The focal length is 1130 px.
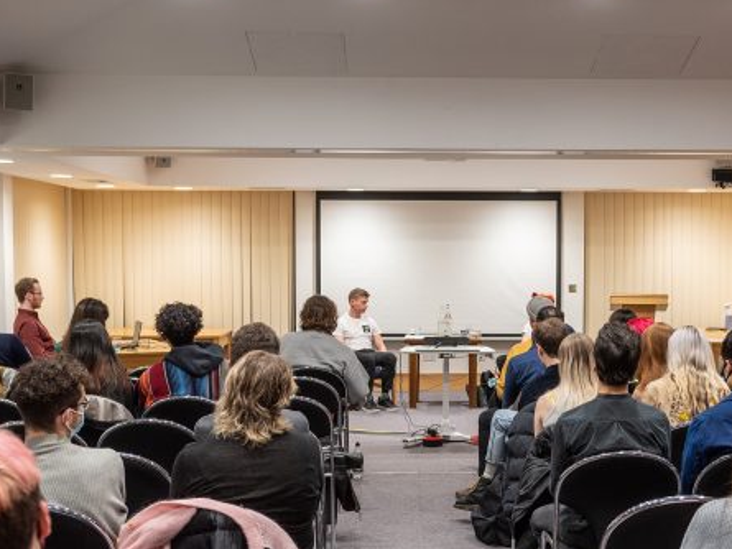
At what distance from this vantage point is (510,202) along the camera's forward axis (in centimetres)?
1343

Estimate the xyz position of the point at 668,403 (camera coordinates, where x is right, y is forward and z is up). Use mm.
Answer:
(1344, 4920, -573)

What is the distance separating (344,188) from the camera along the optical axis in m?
12.8

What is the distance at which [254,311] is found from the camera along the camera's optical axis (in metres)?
13.7

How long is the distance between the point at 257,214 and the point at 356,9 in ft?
22.0

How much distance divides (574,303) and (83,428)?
9409 mm

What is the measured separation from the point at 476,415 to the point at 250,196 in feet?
14.0

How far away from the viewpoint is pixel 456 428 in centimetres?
1015

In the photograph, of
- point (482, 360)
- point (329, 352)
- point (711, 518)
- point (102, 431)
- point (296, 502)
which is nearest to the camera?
point (711, 518)

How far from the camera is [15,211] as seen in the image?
469 inches

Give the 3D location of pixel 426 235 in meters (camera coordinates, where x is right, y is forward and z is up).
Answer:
(0.73, 13.57, 0.46)

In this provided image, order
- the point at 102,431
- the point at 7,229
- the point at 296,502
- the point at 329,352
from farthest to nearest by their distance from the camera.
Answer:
the point at 7,229 > the point at 329,352 > the point at 102,431 > the point at 296,502

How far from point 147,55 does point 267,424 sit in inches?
197

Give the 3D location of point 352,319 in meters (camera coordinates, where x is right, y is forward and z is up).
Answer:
(-0.14, 11.98, -0.48)

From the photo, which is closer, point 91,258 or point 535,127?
point 535,127

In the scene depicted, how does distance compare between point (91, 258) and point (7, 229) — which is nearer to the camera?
point (7, 229)

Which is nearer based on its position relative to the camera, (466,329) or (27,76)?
(27,76)

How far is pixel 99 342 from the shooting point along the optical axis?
554 centimetres

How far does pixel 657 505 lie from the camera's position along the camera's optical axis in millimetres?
2999

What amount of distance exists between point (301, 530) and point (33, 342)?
5.31 meters

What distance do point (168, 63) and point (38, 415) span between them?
5.22m

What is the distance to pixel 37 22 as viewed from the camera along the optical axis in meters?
7.35

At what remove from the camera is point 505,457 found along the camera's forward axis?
5.87 meters
